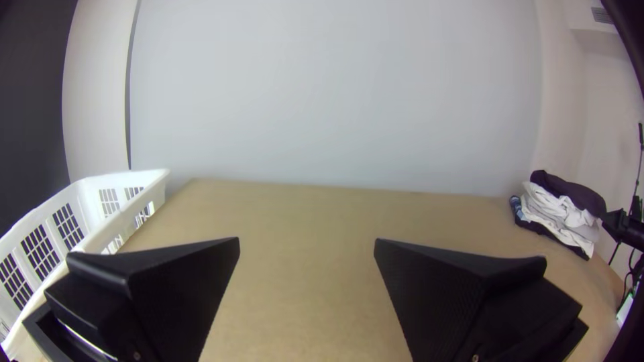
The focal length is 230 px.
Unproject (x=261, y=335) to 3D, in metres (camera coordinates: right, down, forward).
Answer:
(-0.042, 0.143, 0.185)

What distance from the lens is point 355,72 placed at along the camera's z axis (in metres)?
0.63

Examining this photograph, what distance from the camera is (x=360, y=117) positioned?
681 millimetres

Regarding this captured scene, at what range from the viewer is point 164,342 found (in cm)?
4.7

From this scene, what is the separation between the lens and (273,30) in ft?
1.93

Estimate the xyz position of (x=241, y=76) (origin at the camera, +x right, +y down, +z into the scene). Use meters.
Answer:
(-0.197, -0.338, 0.639)

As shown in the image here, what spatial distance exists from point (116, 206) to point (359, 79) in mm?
805

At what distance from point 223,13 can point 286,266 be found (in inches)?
29.62

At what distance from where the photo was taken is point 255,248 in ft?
1.04

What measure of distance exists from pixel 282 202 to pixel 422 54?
2.114 ft

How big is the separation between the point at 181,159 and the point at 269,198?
455 mm

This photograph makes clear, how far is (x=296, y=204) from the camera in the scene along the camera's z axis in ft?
1.52

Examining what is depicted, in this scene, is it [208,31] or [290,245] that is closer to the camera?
[290,245]

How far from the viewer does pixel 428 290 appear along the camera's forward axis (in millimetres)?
64

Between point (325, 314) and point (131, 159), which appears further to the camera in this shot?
point (131, 159)

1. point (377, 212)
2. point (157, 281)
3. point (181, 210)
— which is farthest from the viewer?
point (377, 212)

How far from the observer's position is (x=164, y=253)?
61 mm

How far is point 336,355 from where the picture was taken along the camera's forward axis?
16.9 centimetres

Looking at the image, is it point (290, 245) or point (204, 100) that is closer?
point (290, 245)

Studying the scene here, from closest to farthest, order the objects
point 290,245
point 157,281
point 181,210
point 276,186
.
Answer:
1. point 157,281
2. point 290,245
3. point 181,210
4. point 276,186

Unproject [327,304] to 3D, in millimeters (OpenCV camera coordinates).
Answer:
(24, 132, 232)

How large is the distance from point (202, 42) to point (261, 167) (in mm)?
475

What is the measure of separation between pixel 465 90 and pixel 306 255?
0.79 m
